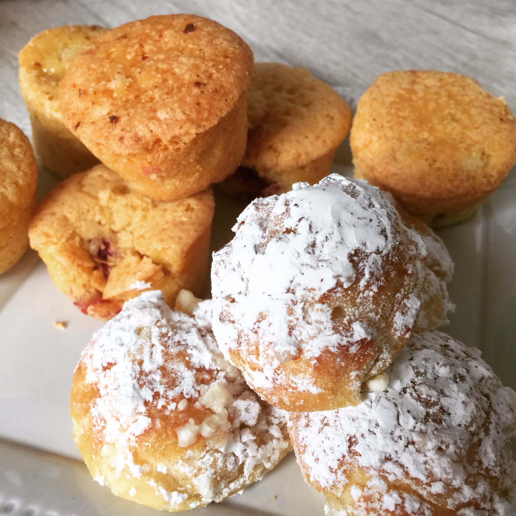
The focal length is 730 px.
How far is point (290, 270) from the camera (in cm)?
14.8
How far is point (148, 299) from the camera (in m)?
0.18
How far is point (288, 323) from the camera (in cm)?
14.8
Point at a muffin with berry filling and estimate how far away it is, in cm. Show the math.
Location: (120, 241)
Opposite edges: (30, 233), (207, 250)
Size in pixels = √((207 - 30)² + (250 - 233)²) = 178 px
Real size ≈ 4.8 cm
Depth = focal length · real size / size in pixels = 730 · 4.8 / 178 = 19.7 cm
